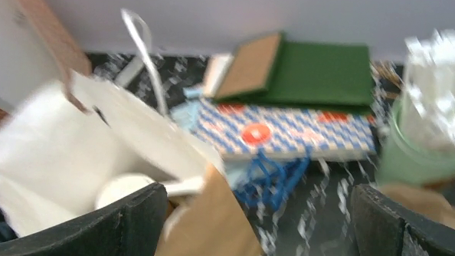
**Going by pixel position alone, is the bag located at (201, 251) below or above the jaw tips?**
In the photo, the bag located at (201, 251) is below the jaw tips.

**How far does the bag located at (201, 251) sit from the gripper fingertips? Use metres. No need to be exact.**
It's 0.18 m.

